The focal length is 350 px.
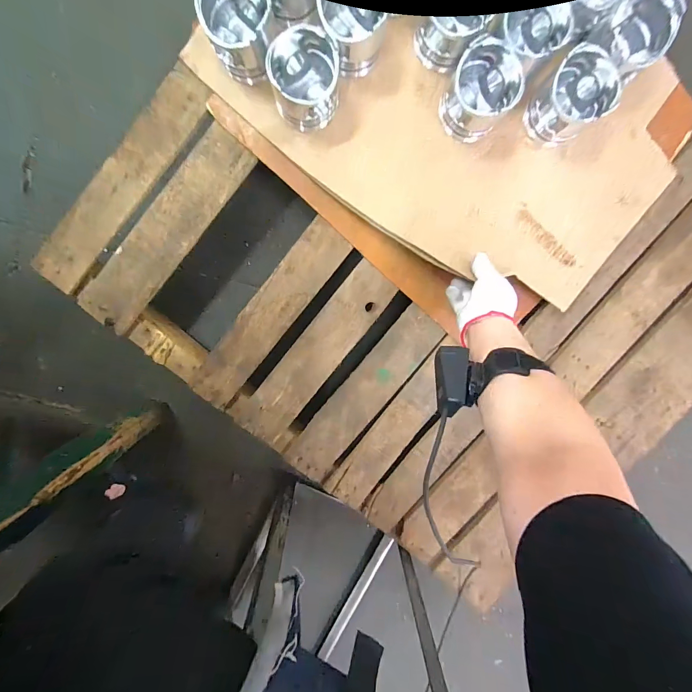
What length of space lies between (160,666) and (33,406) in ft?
1.593

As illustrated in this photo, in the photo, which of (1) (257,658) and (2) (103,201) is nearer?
(1) (257,658)

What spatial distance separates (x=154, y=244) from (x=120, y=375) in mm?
271

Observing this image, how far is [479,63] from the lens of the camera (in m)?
0.478

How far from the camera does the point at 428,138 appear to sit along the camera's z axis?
0.527 meters

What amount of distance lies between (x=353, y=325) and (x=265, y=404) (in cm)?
19.9

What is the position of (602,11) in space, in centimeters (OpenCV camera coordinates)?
(33.1, -43.3, 45.2)

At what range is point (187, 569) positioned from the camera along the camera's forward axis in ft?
2.172

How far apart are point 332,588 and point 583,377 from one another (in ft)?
2.189

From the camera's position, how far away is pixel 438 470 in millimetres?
611

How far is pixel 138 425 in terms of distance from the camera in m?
0.566

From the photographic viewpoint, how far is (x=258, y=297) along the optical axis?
559 millimetres

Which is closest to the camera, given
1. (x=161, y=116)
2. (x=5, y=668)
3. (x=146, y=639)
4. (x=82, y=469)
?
(x=5, y=668)

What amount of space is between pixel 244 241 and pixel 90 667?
719 mm

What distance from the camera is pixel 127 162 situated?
1.704ft

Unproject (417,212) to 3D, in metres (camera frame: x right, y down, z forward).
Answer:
(0.106, -0.200, 0.523)

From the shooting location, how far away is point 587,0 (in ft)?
1.470

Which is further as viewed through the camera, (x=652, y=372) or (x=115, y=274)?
(x=652, y=372)

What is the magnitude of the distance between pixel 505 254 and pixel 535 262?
5.0 centimetres

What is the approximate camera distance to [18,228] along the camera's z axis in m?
0.707

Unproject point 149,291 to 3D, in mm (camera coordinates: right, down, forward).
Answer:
(-311, -87, 553)

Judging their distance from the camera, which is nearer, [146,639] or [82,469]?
[82,469]

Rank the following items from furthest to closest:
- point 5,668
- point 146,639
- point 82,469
point 146,639, point 82,469, point 5,668
